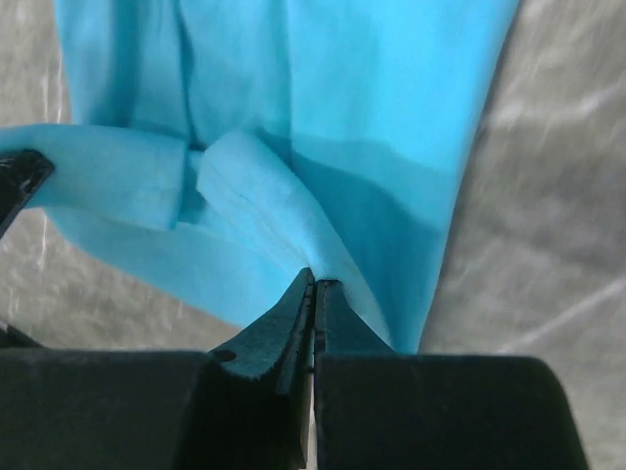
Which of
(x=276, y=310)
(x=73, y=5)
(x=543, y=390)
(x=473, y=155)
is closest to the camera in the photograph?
(x=543, y=390)

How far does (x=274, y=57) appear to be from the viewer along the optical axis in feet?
0.59

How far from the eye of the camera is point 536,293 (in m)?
0.17

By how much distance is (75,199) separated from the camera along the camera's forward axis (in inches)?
8.70

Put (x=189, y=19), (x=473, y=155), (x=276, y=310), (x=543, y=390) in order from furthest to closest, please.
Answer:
(x=189, y=19)
(x=473, y=155)
(x=276, y=310)
(x=543, y=390)

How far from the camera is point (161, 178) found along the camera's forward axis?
208 mm

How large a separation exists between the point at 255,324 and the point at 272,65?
0.421 ft

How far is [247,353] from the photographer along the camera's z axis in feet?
0.25

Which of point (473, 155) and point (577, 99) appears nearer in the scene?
point (577, 99)

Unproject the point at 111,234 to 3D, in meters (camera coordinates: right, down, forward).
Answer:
(-0.122, 0.000, 0.260)

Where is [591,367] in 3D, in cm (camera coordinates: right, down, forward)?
(12.1, 5.8, 17.7)

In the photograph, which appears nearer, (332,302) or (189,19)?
(332,302)

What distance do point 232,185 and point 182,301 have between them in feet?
0.47

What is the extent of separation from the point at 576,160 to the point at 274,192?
0.11 m

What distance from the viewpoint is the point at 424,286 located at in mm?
186

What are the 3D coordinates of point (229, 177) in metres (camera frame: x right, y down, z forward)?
(-0.036, -0.025, 0.183)

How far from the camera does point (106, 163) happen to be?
0.691ft

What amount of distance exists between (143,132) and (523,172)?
0.579 ft

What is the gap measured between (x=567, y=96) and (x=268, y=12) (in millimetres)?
121

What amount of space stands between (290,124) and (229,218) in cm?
5.1

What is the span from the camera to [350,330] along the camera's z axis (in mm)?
89

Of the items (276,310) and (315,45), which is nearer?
(276,310)

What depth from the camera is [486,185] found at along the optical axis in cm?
16.5
